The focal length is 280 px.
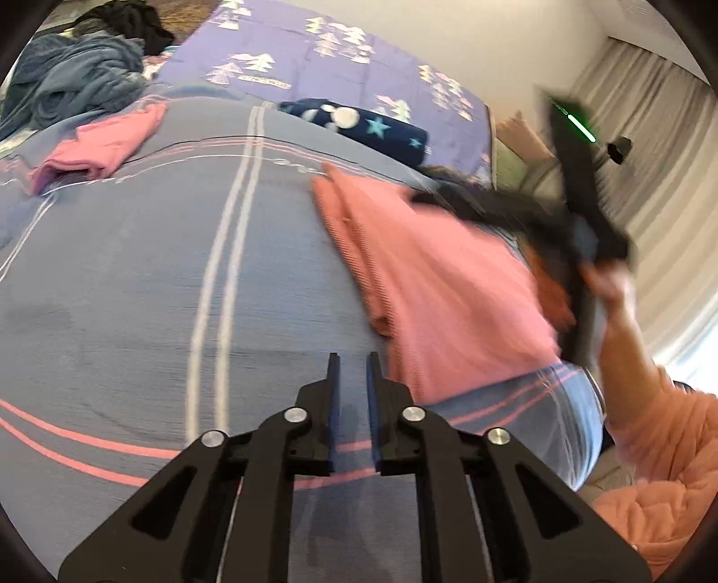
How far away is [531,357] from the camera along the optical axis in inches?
9.08

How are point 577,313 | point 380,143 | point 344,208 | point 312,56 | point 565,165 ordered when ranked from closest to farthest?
point 565,165 → point 577,313 → point 344,208 → point 380,143 → point 312,56

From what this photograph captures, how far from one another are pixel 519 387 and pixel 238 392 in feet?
0.742

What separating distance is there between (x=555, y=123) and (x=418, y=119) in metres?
1.092

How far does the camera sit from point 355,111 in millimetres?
553

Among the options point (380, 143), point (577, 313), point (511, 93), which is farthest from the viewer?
point (511, 93)

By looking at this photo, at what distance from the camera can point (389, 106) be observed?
2.991 feet

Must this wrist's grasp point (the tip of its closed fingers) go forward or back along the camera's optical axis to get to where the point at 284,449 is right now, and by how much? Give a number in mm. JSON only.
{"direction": "back", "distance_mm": 67}

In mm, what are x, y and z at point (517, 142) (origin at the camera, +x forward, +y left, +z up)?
(1253, -950, 881)

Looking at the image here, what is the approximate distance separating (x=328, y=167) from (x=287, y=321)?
0.708 feet

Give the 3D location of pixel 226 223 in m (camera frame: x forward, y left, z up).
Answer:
(0.180, 0.094, 0.050)

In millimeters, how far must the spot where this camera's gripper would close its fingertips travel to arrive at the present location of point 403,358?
36

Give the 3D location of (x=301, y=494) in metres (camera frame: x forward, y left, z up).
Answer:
(0.092, 0.023, -0.086)

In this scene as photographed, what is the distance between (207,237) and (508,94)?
187.4 cm

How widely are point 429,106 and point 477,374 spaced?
126.4cm

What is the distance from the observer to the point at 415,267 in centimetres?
22.4

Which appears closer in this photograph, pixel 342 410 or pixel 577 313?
pixel 342 410

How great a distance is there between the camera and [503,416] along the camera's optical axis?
17.3 centimetres

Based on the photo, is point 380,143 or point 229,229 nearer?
point 229,229

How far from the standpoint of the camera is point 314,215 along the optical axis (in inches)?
9.16

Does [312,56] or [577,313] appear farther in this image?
[312,56]

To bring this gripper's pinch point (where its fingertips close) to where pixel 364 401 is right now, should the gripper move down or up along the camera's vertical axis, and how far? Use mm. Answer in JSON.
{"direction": "down", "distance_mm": 23}

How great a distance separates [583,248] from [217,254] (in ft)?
0.761

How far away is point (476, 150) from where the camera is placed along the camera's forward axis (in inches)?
45.22

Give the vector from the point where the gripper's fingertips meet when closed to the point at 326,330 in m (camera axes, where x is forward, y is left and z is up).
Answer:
(0.027, 0.017, 0.012)

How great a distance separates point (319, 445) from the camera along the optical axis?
0.069 meters

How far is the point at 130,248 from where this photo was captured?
13.7 centimetres
